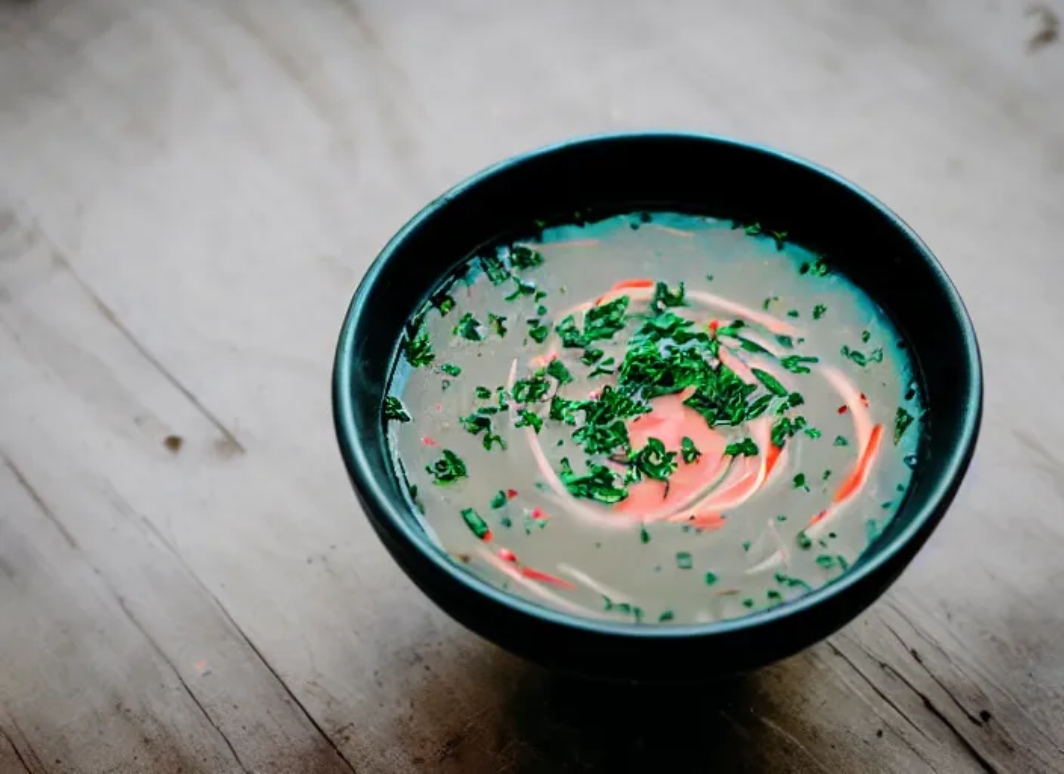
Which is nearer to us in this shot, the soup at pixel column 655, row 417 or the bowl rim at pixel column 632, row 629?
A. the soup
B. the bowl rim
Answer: B
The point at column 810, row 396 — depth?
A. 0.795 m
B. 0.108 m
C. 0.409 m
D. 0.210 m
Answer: C
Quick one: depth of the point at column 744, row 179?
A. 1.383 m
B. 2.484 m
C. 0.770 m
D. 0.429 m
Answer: D
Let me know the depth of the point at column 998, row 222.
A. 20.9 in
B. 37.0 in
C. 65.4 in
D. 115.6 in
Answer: A
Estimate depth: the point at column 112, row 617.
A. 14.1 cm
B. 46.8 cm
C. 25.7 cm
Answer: B
